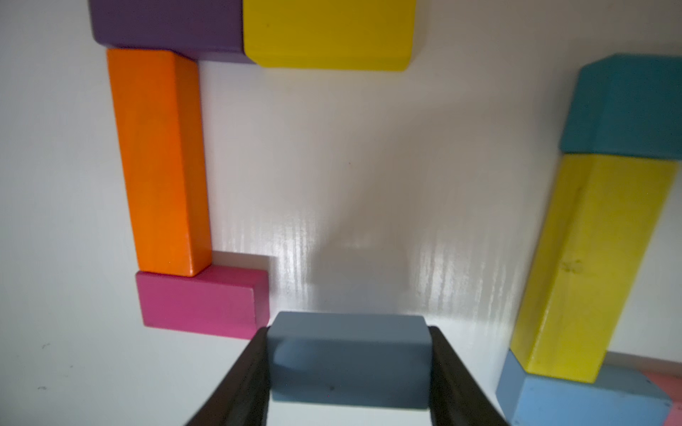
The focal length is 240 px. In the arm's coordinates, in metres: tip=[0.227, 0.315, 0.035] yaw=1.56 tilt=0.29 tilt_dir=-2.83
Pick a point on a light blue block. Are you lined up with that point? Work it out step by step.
Light blue block: at (349, 362)
Where the gripper would land: (344, 346)
Error right in the image ≈ 0.003 m
Error up in the image ≈ 0.005 m, after correcting for the viewing angle (in raw pixels, the point is below the landing spot)
Image right, in the arm's axes = (cos(yaw), sin(yaw)) = (cos(1.56), sin(1.56)) = (0.011, 1.000)
Image up, in the arm's axes = (-sin(yaw), cos(yaw)) = (-1.000, 0.011)
Move = error right × image right + error up × image up = 0.003 × (0.011, 1.000) + 0.005 × (-1.000, 0.011) = (-0.005, 0.003) m
Target = tip + move = (0.227, 0.315) + (-0.005, 0.003) = (0.222, 0.318) m
Distance to move = √((-0.005)² + 0.003²) = 0.006 m
Lined up (within 0.02 m)? 0.006 < 0.02, so yes
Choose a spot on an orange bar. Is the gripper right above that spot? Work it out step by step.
Orange bar: at (160, 158)
Where the gripper would land: (344, 346)
Error right in the image ≈ -0.083 m
Error up in the image ≈ 0.068 m
Image right, in the arm's axes = (cos(yaw), sin(yaw)) = (cos(1.56), sin(1.56)) = (0.011, 1.000)
Image up, in the arm's axes = (-sin(yaw), cos(yaw)) = (-1.000, 0.011)
Move = error right × image right + error up × image up = -0.083 × (0.011, 1.000) + 0.068 × (-1.000, 0.011) = (-0.069, -0.082) m
Target = tip + move = (0.227, 0.315) + (-0.069, -0.082) = (0.158, 0.233) m
Distance to move = √((-0.069)² + (-0.082)²) = 0.107 m
Lined up (within 0.02 m)? 0.107 ≥ 0.02, so no
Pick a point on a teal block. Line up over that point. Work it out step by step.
Teal block: at (624, 106)
Where the gripper would land: (344, 346)
Error right in the image ≈ 0.097 m
Error up in the image ≈ 0.086 m
Image right, in the arm's axes = (cos(yaw), sin(yaw)) = (cos(1.56), sin(1.56)) = (0.011, 1.000)
Image up, in the arm's axes = (-sin(yaw), cos(yaw)) = (-1.000, 0.011)
Move = error right × image right + error up × image up = 0.097 × (0.011, 1.000) + 0.086 × (-1.000, 0.011) = (-0.085, 0.098) m
Target = tip + move = (0.227, 0.315) + (-0.085, 0.098) = (0.142, 0.413) m
Distance to move = √((-0.085)² + 0.098²) = 0.130 m
Lined up before the move (within 0.02 m)? 0.130 ≥ 0.02, so no
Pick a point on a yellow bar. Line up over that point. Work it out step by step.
Yellow bar: at (591, 265)
Where the gripper would land: (344, 346)
Error right in the image ≈ 0.099 m
Error up in the image ≈ 0.029 m
Image right, in the arm's axes = (cos(yaw), sin(yaw)) = (cos(1.56), sin(1.56)) = (0.011, 1.000)
Image up, in the arm's axes = (-sin(yaw), cos(yaw)) = (-1.000, 0.011)
Move = error right × image right + error up × image up = 0.099 × (0.011, 1.000) + 0.029 × (-1.000, 0.011) = (-0.028, 0.099) m
Target = tip + move = (0.227, 0.315) + (-0.028, 0.099) = (0.199, 0.414) m
Distance to move = √((-0.028)² + 0.099²) = 0.103 m
Lined up before the move (within 0.02 m)? 0.103 ≥ 0.02, so no
